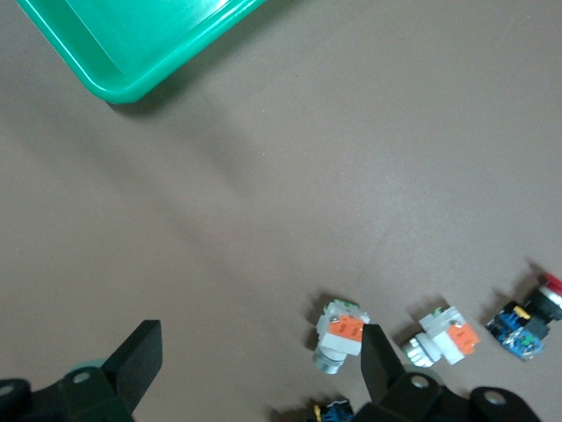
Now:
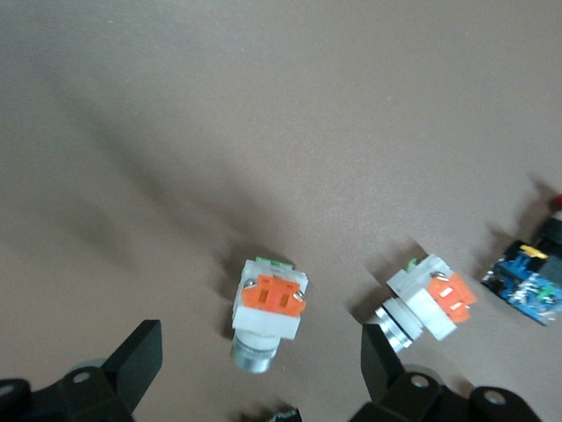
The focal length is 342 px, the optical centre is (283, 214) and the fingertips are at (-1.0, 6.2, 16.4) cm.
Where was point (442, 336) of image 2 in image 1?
[454, 362]
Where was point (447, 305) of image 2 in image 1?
[459, 343]
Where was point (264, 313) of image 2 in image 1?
[341, 338]
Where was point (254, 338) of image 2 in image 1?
[332, 352]
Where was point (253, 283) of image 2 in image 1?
[336, 319]
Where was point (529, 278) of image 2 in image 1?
[517, 329]
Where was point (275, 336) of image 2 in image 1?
[345, 352]
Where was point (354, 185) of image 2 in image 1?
[404, 258]
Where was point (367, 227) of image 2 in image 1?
[410, 284]
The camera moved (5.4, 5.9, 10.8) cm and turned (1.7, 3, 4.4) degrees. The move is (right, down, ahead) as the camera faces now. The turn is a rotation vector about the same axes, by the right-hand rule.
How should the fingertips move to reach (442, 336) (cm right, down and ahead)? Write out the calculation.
In image 1: (454, 362)
Lens distortion: small, but there's too little parallax to triangulate reliably
Depth ≈ 20.4 cm
Right of the camera = (x - centre x) × depth / focal length = (442 - 283) × 20.4 / 342 = 9.5 cm
Down from the camera = (y - centre y) × depth / focal length = (336 - 214) × 20.4 / 342 = 7.3 cm
From the fingertips = (right, down, depth) - fingertips = (9.5, 7.3, 20.4) - (-1.0, 6.2, 16.4) = (10.5, 1.1, 4.0) cm
Between the fingers? no
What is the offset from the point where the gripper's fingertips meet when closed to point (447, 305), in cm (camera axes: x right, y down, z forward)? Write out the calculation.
In image 1: (459, 343)
Lens distortion: small
Without the rotation = (459, 343) rotated by (-1.7, -3, -4.4) degrees = (448, 338)
Disparity in y = 338 - 305 = 33 px
Pixels from centre = 338 - 214 = 124 px
Depth = (focal length × move down - pixels from centre × move ahead) / disparity = (342 × 5.9 - 124 × 10.8) / 33 = (2017.8 - 1339.2) / 33 = 678.6 / 33 = 20.6 cm
Right of the camera = (x - centre x) × depth / focal length = (447 - 283) × 20.6 / 342 = 9.9 cm
Down from the camera = (y - centre y) × depth / focal length = (305 - 214) × 20.6 / 342 = 5.5 cm
From the fingertips = (right, down, depth) - fingertips = (9.9, 5.5, 20.6) - (-1.0, 6.2, 16.4) = (10.9, -0.7, 4.2) cm
Between the fingers? no
